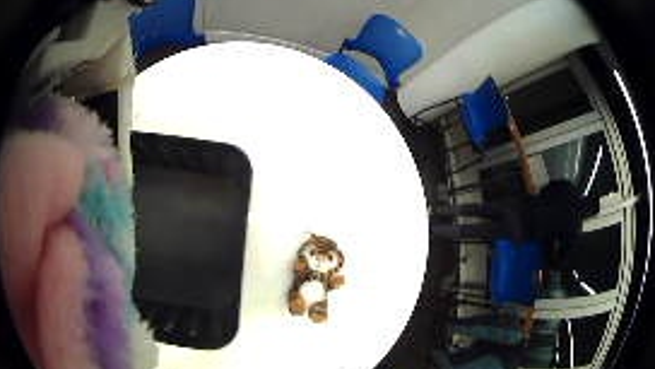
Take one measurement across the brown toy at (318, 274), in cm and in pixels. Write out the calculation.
True size ≈ 15.7 cm
Edges: (311, 319), (324, 238)
Size in the image = sqrt((324 - 311)^2 + (319 - 238)^2) = 82 px
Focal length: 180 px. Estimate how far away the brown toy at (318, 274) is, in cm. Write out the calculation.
Distance from the camera = focal length * true size / size in the image = 180 * 15.7 / 82 = 34.5 cm
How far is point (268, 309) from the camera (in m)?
0.33
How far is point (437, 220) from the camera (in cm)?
178.6
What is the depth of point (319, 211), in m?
0.42
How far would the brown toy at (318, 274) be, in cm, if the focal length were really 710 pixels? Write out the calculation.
Distance from the camera = focal length * true size / size in the image = 710 * 15.7 / 82 = 135.9 cm
